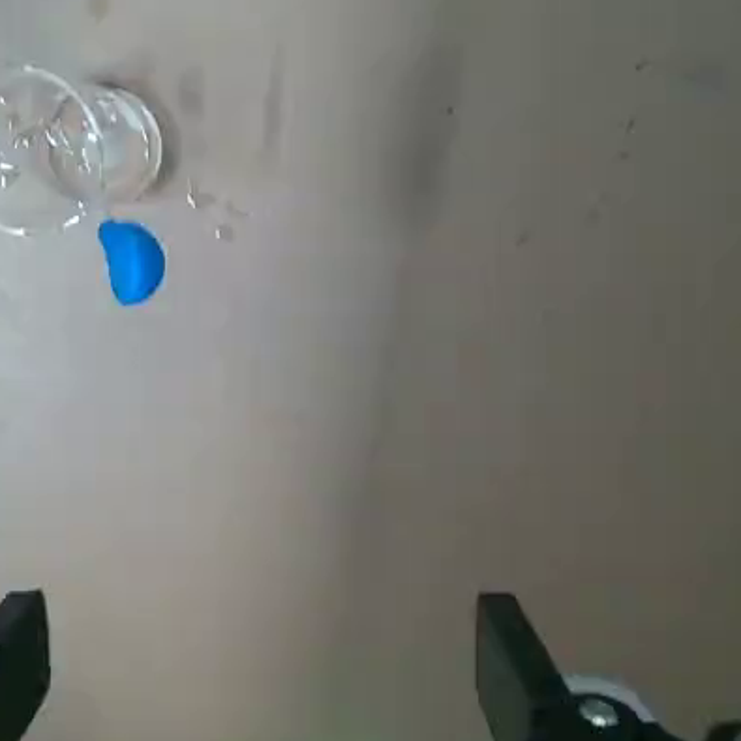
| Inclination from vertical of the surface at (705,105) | 90 degrees |
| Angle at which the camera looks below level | 72 degrees |
